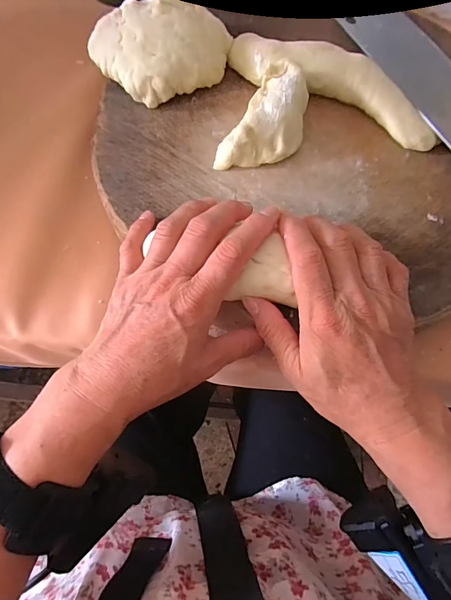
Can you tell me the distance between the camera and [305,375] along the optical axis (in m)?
0.234

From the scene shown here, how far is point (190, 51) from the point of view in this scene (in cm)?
31.3

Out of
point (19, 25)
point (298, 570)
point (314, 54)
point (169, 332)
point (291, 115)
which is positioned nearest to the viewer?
point (169, 332)

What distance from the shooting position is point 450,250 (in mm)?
286

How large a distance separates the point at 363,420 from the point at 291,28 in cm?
36.0

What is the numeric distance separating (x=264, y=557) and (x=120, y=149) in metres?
0.322

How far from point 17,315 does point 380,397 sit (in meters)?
0.261

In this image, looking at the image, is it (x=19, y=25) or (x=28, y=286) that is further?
(x=19, y=25)

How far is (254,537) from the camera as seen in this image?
0.299 metres

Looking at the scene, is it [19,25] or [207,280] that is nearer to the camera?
[207,280]

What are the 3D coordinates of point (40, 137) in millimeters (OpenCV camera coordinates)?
(-169, -149, 358)

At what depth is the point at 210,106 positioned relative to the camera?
1.091 ft

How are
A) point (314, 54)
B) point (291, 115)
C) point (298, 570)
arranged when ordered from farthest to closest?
point (314, 54) → point (291, 115) → point (298, 570)

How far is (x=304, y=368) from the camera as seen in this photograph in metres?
0.234

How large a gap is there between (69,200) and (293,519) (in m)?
0.366

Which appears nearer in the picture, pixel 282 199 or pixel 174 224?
pixel 174 224

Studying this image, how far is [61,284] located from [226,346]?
15.0 centimetres

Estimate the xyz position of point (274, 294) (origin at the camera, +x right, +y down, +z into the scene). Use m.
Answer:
(0.031, -0.003, 0.244)

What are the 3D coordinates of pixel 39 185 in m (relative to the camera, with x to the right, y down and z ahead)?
(-0.160, -0.099, 0.337)

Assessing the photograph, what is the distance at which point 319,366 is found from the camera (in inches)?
8.95

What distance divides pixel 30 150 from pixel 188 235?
0.214 m

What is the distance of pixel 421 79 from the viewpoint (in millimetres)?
342

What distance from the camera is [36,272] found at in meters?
0.311
